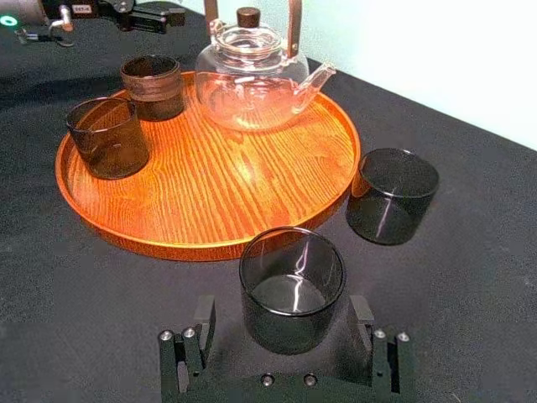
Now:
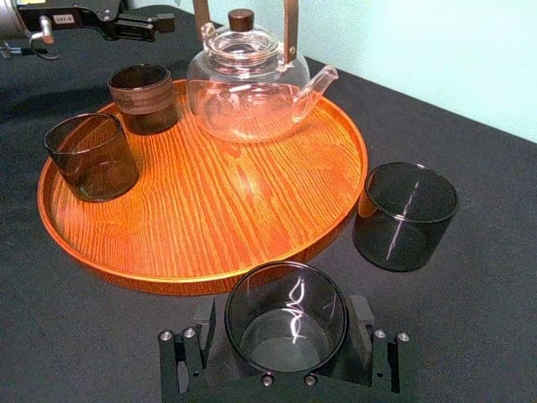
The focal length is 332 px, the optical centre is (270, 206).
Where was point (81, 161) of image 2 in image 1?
[98, 140]
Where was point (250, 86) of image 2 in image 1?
[254, 78]
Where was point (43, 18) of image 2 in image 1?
[63, 7]
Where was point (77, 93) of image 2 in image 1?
[85, 81]
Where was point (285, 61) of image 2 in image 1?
[288, 56]
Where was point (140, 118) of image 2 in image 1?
[149, 105]
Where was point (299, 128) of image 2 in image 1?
[297, 120]
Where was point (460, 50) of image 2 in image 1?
[445, 54]
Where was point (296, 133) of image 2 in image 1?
[295, 124]
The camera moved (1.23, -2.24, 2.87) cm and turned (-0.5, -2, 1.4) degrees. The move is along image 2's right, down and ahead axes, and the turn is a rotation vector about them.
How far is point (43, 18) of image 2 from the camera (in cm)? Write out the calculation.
Same point in image 1: (63, 7)
Lens distortion: small
With the camera's turn undone = (63, 7) rotated by (0.5, 2, -1.4) degrees = (73, 12)
Parallax in x = 73 - 43 = 30 px
Pixels from centre = 73 - 270 = -197 px
Depth = (focal length × move right - pixels from centre × move ahead) / parallax = (332 × 1.23 - (-197) × 2.87) / 30 = (408.36 - (-565.39)) / 30 = 973.75 / 30 = 32.5 cm
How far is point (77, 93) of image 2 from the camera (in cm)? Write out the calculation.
Same point in image 1: (85, 81)
Lens distortion: small
With the camera's turn undone = (85, 81) rotated by (0.5, 2, -1.4) degrees = (96, 84)
Parallax in x = 96 - 77 = 19 px
Pixels from centre = 96 - 270 = -174 px
Depth = (focal length × move right - pixels from centre × move ahead) / parallax = (332 × 1.23 - (-174) × 2.87) / 19 = (408.36 - (-499.38)) / 19 = 907.74 / 19 = 47.8 cm
